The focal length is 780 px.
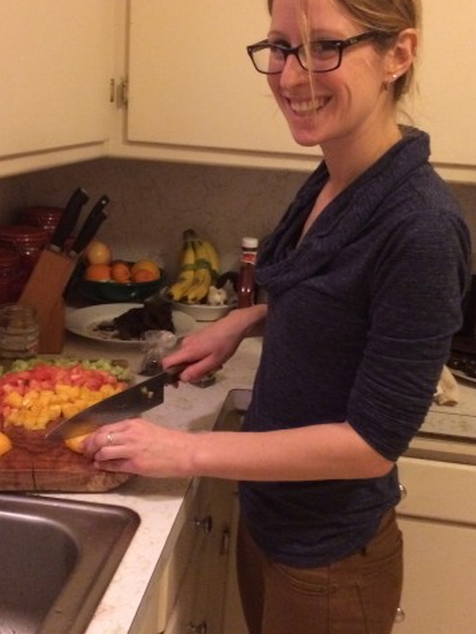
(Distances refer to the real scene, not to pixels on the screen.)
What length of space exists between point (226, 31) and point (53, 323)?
644mm

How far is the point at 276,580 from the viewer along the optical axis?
3.48ft

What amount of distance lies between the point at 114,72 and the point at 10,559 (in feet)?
3.12

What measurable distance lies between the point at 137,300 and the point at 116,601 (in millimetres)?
999

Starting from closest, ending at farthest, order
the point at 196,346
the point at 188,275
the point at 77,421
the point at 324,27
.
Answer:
the point at 324,27
the point at 77,421
the point at 196,346
the point at 188,275

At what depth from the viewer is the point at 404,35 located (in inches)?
33.5

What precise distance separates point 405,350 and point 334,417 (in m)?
0.18

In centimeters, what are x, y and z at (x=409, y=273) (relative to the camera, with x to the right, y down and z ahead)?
(18, -4, 80)

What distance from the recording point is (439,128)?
1455 mm

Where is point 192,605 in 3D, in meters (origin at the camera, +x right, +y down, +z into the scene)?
(-0.07, 0.46, 1.26)

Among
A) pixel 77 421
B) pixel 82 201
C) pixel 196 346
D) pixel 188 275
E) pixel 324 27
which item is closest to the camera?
pixel 324 27

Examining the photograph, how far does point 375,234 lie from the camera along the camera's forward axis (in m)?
0.84

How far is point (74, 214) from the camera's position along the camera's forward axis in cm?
143

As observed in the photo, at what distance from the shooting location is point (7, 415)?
107 cm

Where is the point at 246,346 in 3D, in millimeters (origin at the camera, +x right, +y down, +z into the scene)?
(18, 62, 1632)

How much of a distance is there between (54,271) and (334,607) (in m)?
0.76

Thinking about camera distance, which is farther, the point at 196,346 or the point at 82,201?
the point at 82,201

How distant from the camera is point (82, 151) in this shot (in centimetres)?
141

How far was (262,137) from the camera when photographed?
1.51 m

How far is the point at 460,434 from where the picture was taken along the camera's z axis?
4.59 ft

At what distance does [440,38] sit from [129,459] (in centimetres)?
97

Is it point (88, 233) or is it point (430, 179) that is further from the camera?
point (88, 233)

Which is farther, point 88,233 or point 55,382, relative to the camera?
point 88,233
